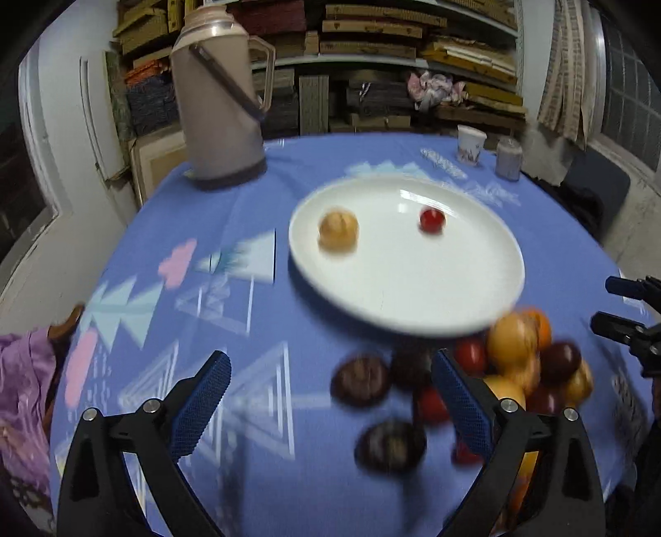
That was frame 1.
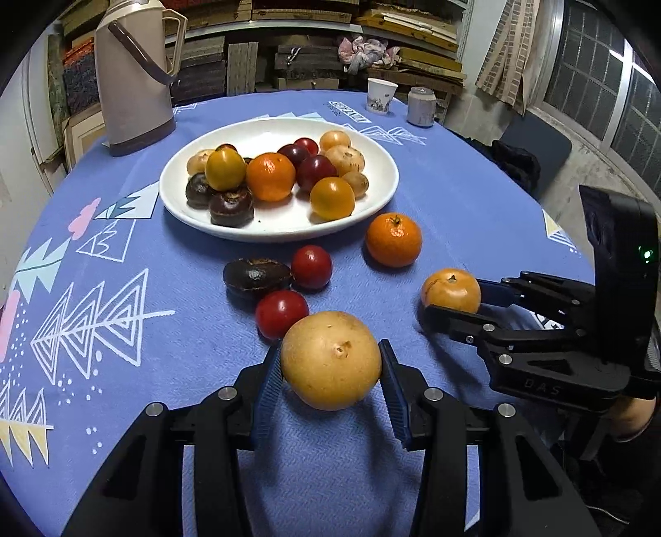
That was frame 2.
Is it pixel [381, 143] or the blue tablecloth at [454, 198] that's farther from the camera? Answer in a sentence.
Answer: Pixel [381, 143] is deeper.
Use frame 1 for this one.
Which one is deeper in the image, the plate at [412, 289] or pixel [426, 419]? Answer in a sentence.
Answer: The plate at [412, 289] is deeper.
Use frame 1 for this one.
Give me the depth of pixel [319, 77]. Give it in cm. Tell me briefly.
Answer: Looks like 103.6 cm.
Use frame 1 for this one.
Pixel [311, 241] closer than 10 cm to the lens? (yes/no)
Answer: no
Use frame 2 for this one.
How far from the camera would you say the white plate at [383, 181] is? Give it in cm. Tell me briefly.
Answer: About 24.9 cm.
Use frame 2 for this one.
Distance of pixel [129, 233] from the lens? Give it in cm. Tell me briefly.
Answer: Around 20.1 cm.
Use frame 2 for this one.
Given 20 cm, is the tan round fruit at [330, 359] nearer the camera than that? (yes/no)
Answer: yes
